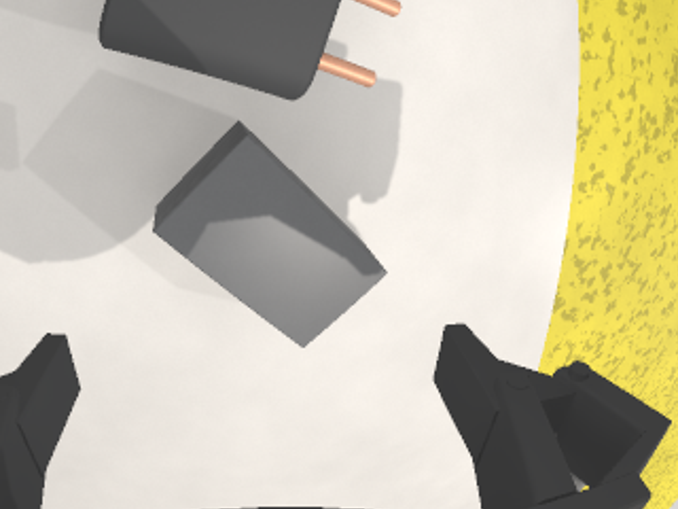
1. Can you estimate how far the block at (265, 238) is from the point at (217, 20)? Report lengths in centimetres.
5.4 cm
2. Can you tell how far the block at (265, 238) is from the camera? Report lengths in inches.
4.6 in
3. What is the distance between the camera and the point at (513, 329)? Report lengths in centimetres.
19.0 cm
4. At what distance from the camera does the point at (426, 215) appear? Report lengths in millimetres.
150 mm
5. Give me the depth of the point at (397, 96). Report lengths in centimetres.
12.9 cm
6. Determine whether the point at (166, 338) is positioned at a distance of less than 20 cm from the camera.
yep
